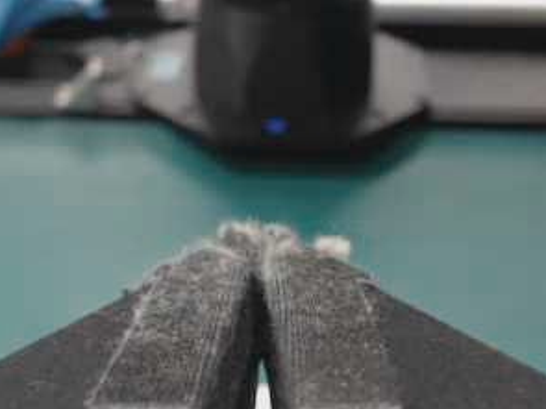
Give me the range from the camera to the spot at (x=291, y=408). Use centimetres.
about 9.7 centimetres

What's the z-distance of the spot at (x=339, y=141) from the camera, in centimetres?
about 78.8 centimetres

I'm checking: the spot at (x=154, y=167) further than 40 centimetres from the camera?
yep

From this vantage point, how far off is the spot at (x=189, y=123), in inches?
about 31.5 inches

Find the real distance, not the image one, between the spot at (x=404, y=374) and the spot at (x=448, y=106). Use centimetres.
about 77.9 centimetres

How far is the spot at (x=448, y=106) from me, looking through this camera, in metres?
about 0.862 metres

